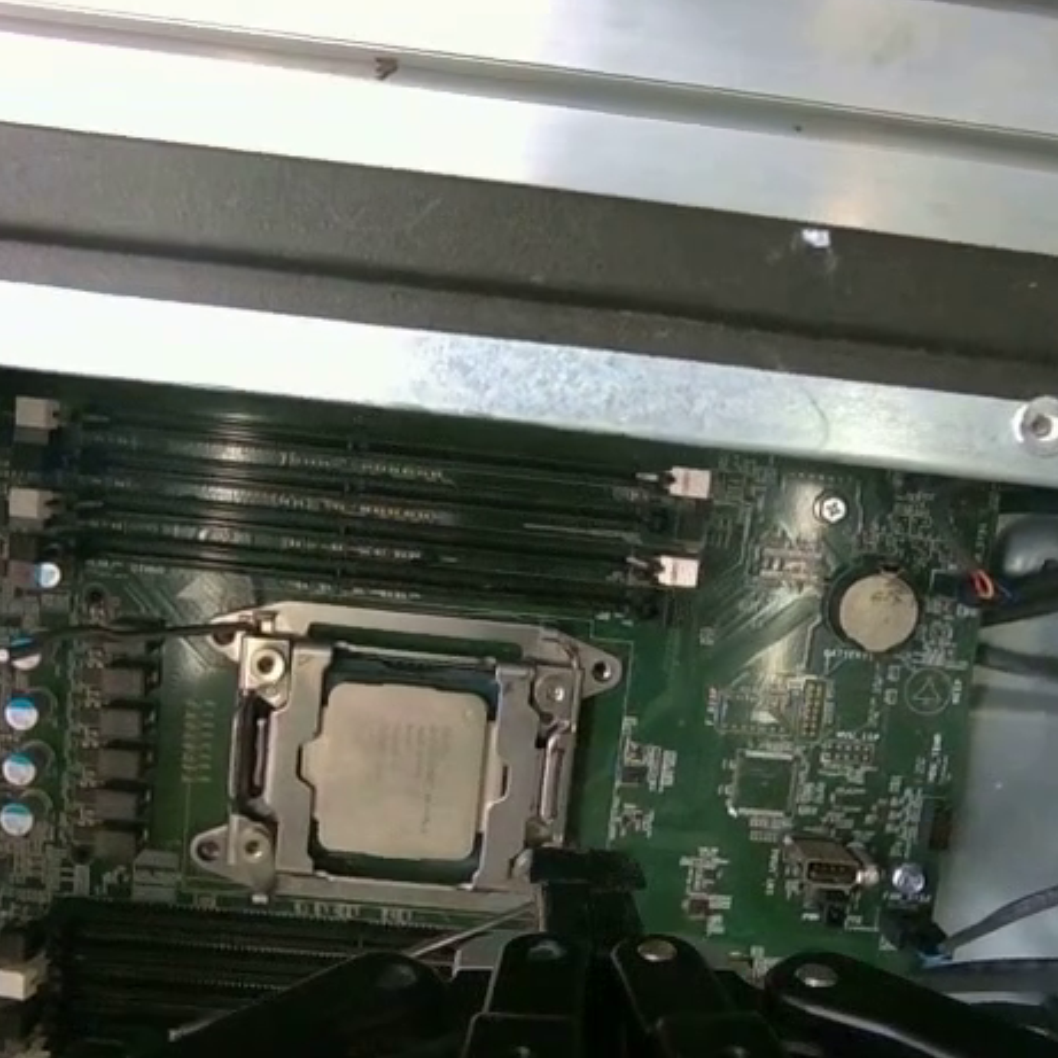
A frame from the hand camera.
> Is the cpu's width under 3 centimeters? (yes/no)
No.
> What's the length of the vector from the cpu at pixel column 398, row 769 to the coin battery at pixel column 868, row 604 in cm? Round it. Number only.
12
